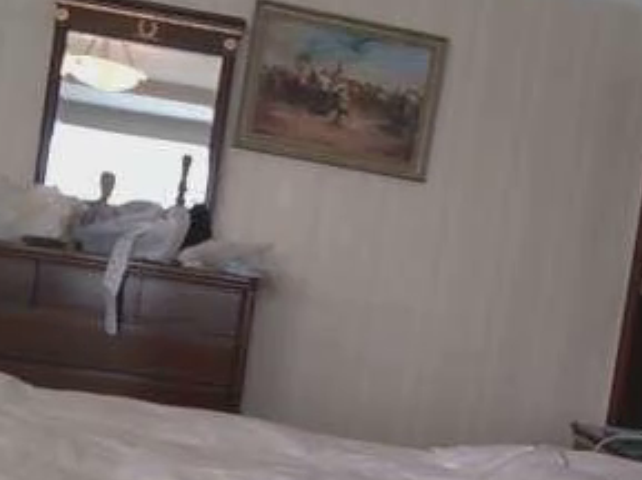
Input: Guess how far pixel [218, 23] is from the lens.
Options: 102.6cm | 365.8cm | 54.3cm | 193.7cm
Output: 365.8cm
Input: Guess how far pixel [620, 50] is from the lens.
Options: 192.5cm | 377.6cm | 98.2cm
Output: 377.6cm
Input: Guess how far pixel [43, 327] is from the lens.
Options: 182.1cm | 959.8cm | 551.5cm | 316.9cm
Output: 316.9cm
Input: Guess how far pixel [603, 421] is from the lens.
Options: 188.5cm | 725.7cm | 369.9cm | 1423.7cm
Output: 369.9cm
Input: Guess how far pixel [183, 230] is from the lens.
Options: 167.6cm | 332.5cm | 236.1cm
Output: 332.5cm
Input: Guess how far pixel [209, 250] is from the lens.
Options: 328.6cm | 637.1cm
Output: 328.6cm
